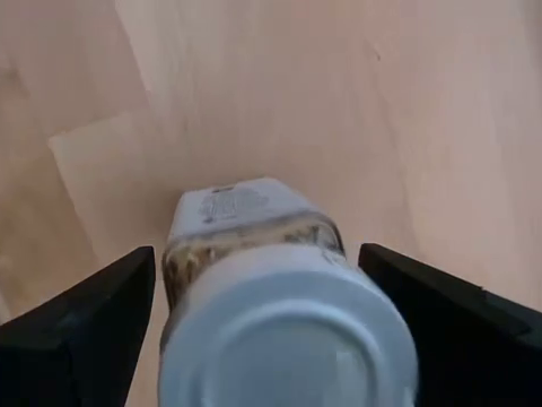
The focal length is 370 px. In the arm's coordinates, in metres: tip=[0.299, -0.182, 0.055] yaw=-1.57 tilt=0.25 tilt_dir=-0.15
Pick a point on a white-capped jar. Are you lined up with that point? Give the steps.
White-capped jar: at (278, 317)
Spot straight below the gripper: (252, 266)
Error right in the image ≈ -0.003 m
Error up in the image ≈ 0.006 m (measured parallel to the ground, though from here the point appears below the landing spot)
Image right, in the arm's axes = (cos(yaw), sin(yaw)) = (cos(-1.57), sin(-1.57)) = (0.001, -1.000)
Image up, in the arm's axes = (-sin(yaw), cos(yaw)) = (1.000, 0.001)
Move = error right × image right + error up × image up = -0.003 × (0.001, -1.000) + 0.006 × (1.000, 0.001) = (0.006, 0.003) m
Goal = tip + move = (0.299, -0.182) + (0.006, 0.003) = (0.305, -0.179) m
Distance to move = √(0.006² + 0.003²) = 0.007 m
Lined up (within 0.02 m)? 0.007 < 0.02, so yes
